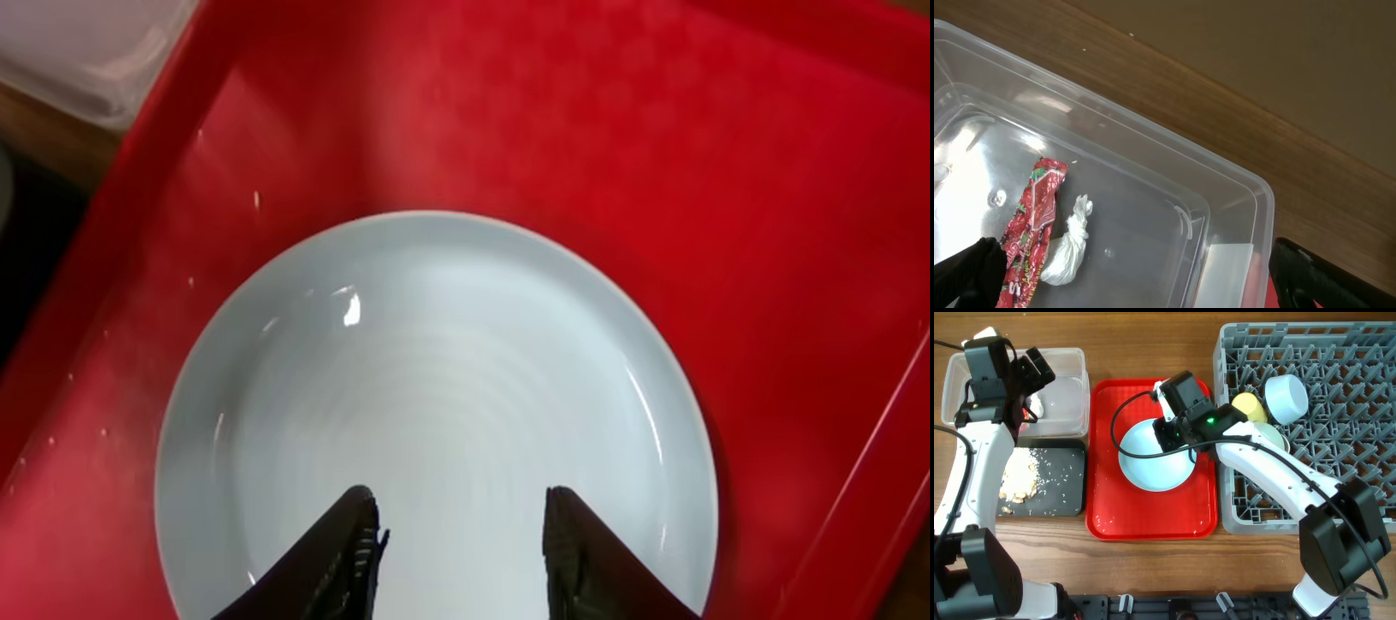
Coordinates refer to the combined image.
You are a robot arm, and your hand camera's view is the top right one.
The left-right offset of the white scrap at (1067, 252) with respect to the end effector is 6.1 cm left.
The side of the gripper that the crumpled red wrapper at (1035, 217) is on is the left.
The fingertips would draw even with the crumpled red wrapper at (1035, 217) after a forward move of 12.7 cm.
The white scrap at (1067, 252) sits 24.2 cm from the camera.
